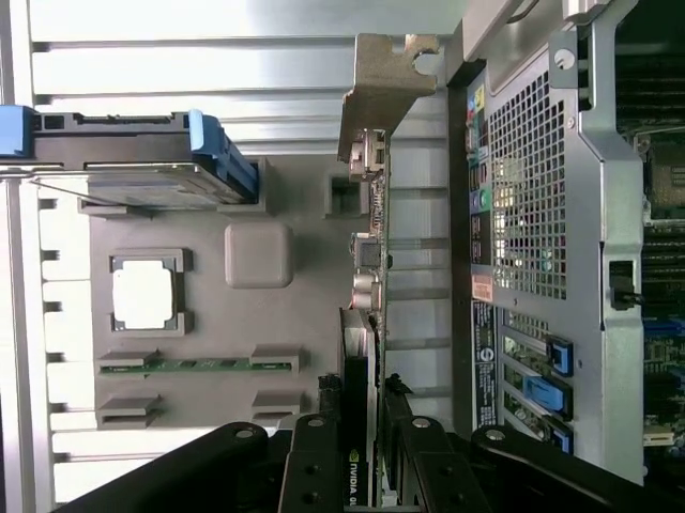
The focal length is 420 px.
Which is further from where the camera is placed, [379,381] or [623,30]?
[623,30]

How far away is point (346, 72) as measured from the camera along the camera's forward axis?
0.33m

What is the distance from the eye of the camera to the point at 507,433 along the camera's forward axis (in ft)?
0.33

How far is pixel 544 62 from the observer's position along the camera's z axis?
0.20 meters

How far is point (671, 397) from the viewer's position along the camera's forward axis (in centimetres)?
32.0

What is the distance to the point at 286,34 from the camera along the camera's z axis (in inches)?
12.82

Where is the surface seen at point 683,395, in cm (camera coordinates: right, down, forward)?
(26.3, 10.4, 32.1)

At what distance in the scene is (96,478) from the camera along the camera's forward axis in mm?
330

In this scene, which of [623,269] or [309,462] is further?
[623,269]

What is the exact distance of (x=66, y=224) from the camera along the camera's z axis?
1.068 feet

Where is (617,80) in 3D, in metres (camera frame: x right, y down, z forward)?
(0.206, -0.136, 0.312)

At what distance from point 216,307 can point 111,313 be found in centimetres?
7.5

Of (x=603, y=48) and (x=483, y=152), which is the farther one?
(x=483, y=152)

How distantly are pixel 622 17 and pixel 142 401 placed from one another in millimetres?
366

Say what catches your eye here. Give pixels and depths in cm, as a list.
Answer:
- gpu (366, 321): 14.5 cm

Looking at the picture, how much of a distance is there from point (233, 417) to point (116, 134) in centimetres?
23.0

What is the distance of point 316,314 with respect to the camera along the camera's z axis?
0.33 meters

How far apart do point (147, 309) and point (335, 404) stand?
0.752 ft
